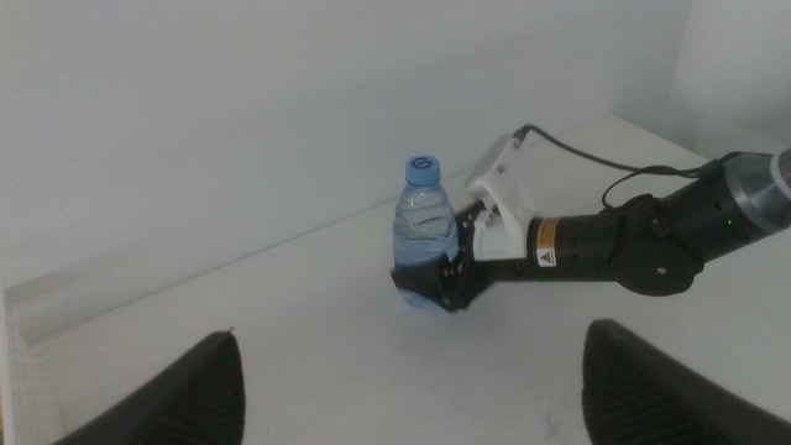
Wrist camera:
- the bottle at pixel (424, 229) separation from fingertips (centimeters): 40.2
